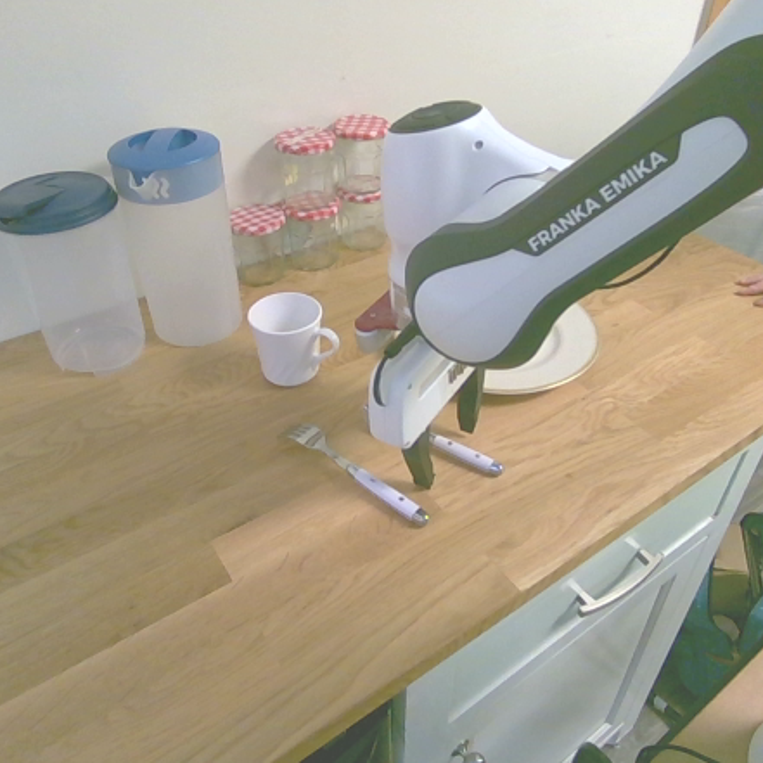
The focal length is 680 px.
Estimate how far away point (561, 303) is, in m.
0.38
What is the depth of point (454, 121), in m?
0.47
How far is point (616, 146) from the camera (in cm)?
33.1
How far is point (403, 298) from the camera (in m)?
0.55
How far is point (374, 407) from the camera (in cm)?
55.7
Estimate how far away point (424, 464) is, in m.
0.64
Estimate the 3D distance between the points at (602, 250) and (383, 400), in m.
0.24
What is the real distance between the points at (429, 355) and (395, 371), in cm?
3.5
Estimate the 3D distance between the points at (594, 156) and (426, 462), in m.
0.36
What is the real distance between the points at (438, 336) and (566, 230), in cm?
10.7
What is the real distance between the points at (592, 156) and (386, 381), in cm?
25.1
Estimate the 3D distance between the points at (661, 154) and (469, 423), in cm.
42.8
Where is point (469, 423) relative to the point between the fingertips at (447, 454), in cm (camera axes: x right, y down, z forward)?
2.5, -3.0, 1.5
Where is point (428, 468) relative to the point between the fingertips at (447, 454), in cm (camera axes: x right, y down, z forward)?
-2.4, 0.4, -5.9
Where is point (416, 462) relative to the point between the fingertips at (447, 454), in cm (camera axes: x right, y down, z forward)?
-3.5, 0.0, -5.4
